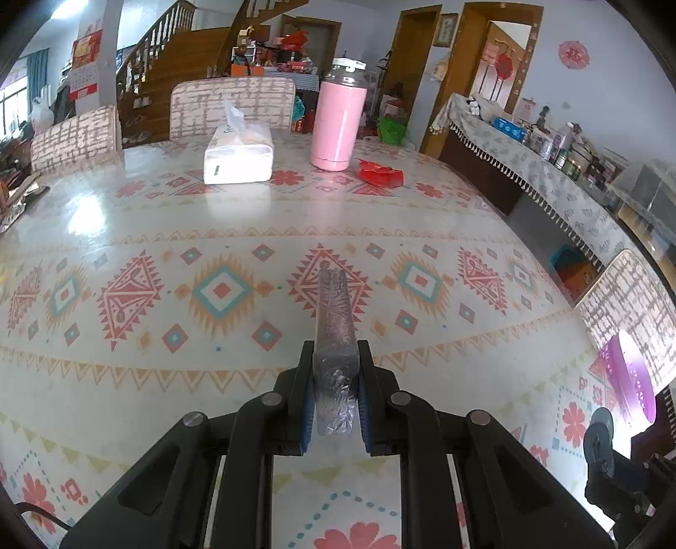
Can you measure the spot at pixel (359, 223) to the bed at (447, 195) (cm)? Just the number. no bed visible
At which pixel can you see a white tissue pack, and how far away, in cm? (238, 158), 29.4cm
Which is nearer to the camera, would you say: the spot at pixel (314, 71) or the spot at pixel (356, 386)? spot at pixel (356, 386)
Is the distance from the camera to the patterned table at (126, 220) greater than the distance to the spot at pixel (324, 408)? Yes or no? yes
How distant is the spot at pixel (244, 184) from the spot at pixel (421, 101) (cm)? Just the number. 292.8
